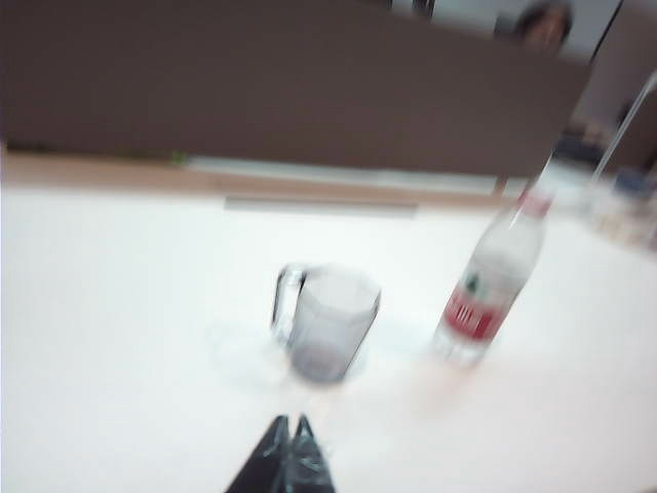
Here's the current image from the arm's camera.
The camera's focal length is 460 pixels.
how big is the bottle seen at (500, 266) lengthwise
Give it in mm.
Roughly 221 mm at its longest.
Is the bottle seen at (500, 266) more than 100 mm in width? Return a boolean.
False
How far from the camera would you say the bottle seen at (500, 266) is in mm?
I'd estimate 488 mm.
